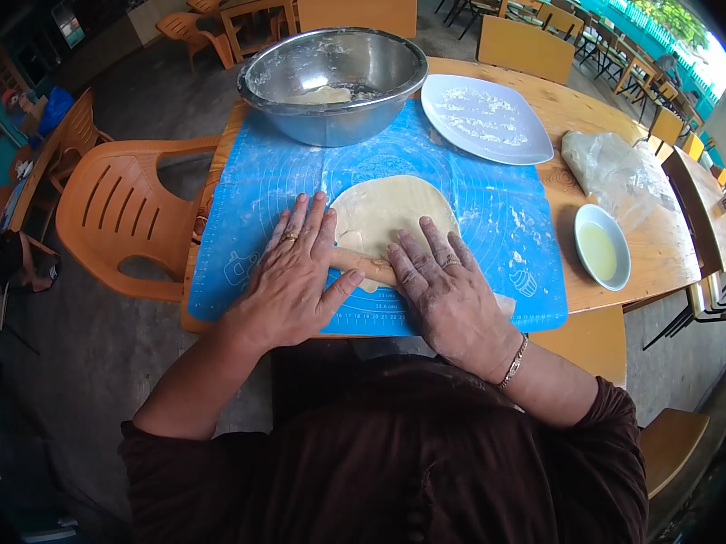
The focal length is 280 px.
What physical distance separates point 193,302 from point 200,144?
0.695 metres

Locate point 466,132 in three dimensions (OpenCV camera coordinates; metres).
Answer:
(0.167, -0.220, 0.384)

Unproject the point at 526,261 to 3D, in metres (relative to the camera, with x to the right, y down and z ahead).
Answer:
(0.214, -0.012, 0.322)

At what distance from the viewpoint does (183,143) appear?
2.370 feet

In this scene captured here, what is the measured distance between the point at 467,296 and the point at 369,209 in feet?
0.544

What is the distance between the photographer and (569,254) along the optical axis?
32.3 centimetres

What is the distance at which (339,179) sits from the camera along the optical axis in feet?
1.183

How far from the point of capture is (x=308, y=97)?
1.175 ft

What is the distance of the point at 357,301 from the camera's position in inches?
12.16

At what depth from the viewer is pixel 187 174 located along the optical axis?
1.147 m

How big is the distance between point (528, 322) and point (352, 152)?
13.01 inches

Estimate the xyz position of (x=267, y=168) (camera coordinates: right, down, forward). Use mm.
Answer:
(-137, -151, 368)

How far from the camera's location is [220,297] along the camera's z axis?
12.14 inches

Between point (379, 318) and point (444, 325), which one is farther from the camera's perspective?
point (379, 318)

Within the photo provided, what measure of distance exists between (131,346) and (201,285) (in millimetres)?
1012

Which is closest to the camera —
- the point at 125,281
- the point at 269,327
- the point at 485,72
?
the point at 269,327

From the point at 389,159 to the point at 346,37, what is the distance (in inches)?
10.24

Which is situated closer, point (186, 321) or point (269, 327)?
point (269, 327)

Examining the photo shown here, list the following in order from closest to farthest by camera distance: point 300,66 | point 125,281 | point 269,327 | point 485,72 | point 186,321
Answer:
point 269,327
point 186,321
point 300,66
point 485,72
point 125,281

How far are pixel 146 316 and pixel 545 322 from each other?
135.8 centimetres

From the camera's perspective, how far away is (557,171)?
1.212ft

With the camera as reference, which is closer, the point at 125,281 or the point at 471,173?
the point at 471,173

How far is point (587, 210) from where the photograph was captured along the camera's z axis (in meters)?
0.299
